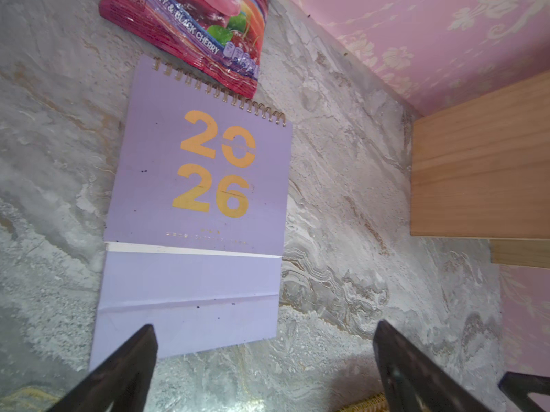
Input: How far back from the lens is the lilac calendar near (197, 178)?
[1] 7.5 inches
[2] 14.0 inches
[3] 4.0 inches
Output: 1
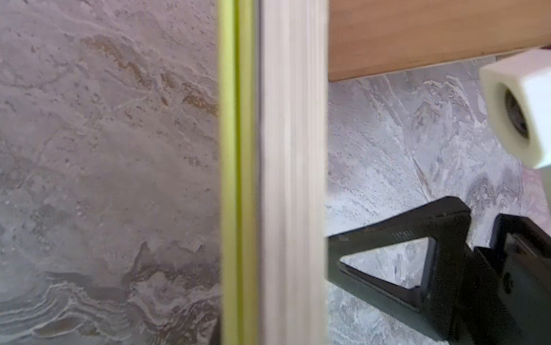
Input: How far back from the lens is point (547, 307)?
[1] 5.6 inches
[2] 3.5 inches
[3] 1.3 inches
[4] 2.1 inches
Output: 1
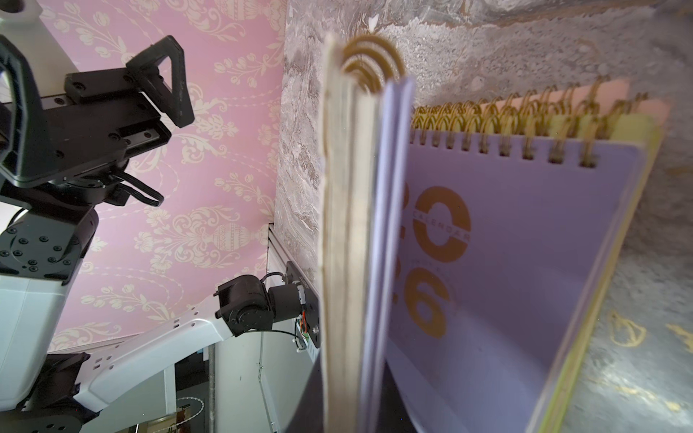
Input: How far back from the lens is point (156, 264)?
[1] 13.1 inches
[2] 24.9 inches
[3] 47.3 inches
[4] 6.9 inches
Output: 2
